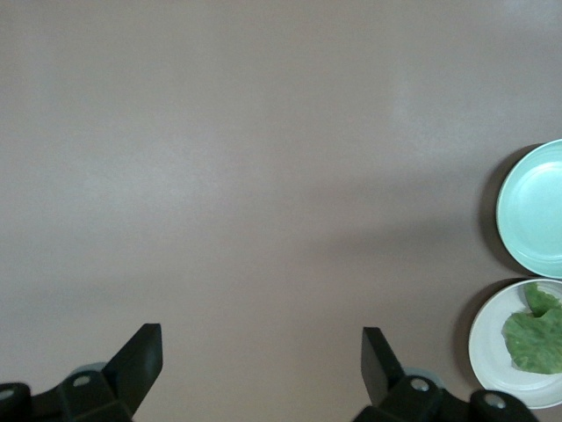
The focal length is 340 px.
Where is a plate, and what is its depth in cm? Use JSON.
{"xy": [529, 200], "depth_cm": 49.0}
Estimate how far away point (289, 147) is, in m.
0.49
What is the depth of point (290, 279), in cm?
50.6
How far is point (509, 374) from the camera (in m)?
0.52
